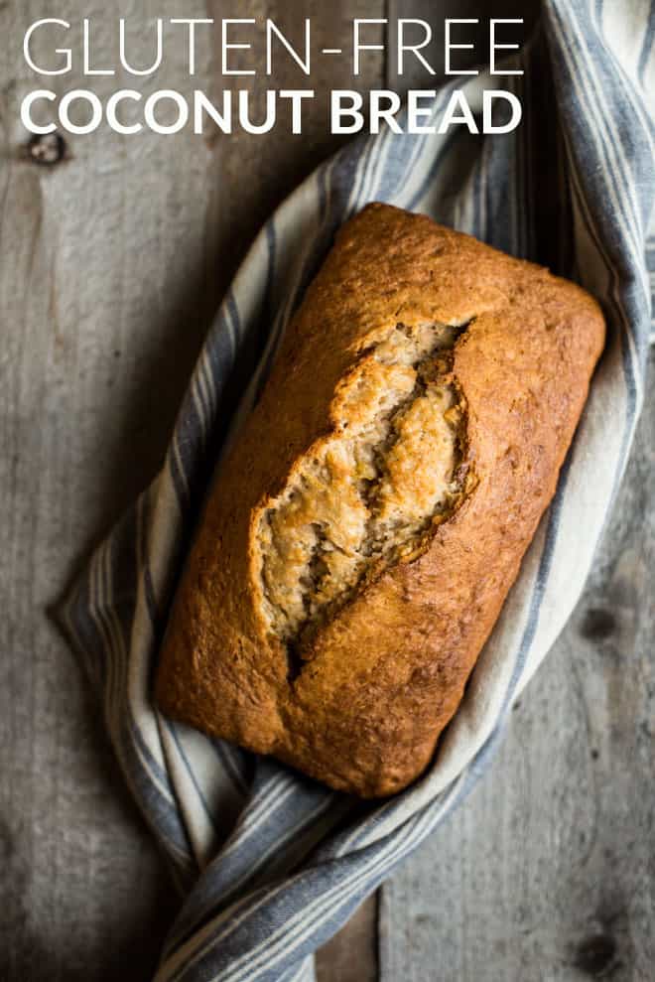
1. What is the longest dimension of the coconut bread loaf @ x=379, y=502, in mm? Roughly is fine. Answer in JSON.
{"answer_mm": 215}
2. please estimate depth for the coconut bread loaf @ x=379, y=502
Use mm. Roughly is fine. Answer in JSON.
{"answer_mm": 538}
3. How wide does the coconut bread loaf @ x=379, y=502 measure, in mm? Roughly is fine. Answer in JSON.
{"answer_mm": 119}
